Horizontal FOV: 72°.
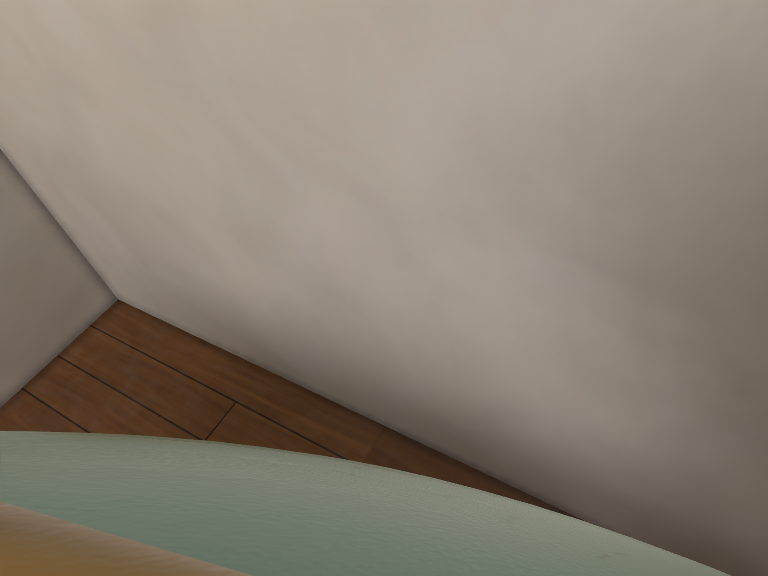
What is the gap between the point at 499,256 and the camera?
0.69 metres

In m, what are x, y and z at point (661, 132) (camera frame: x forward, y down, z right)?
(0.474, -0.139, 0.247)

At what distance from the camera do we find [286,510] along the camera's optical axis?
0.03 m

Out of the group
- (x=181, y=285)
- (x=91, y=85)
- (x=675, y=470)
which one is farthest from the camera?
(x=181, y=285)

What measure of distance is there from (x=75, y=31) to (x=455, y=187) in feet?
2.14

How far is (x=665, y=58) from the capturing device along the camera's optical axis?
43.1 centimetres

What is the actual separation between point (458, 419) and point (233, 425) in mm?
639

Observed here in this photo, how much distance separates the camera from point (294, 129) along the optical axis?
724 millimetres

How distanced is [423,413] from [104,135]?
856 mm

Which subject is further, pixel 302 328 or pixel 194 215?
pixel 302 328

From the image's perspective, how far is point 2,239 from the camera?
1.42 metres

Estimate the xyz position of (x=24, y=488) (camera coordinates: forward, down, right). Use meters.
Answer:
(0.027, 0.010, -0.019)

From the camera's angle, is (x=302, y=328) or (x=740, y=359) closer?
(x=740, y=359)

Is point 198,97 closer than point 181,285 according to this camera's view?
Yes

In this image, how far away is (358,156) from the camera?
697 millimetres

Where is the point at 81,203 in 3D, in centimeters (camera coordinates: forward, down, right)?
(133.3, -21.2, -75.8)

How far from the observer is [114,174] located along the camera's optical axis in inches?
43.90

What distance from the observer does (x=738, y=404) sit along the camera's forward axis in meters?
0.66

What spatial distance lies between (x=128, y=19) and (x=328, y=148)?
0.34 metres

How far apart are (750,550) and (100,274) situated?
1778mm

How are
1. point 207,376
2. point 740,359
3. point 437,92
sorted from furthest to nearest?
point 207,376
point 740,359
point 437,92

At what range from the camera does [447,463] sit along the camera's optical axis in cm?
126.0

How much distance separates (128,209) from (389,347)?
2.241 ft
